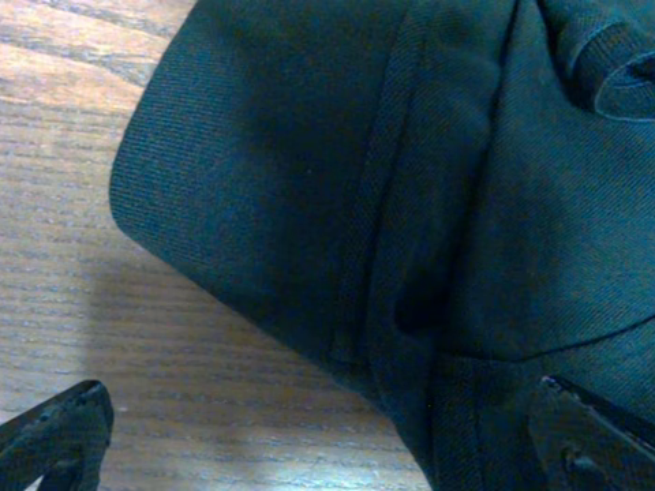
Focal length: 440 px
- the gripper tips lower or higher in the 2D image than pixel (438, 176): lower
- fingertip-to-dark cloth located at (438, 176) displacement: right: 3.1 centimetres, then up: 3.8 centimetres, then forward: 4.1 centimetres
